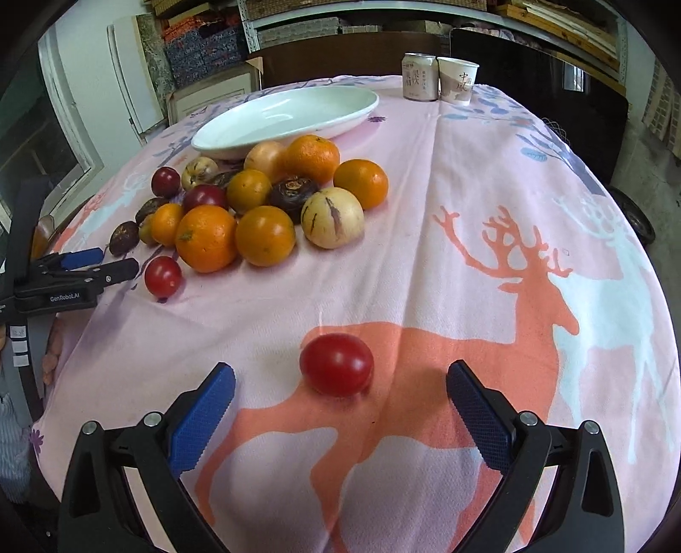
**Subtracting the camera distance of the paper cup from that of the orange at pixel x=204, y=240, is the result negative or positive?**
negative

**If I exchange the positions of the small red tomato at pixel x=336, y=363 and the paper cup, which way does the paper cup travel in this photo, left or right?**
left

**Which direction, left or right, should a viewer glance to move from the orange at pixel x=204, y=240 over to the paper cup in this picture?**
right

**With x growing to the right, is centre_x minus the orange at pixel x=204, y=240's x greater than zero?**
yes

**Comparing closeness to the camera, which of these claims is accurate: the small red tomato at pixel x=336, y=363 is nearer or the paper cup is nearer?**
the small red tomato is nearer

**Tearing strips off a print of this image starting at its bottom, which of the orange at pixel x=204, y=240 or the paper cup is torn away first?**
the orange

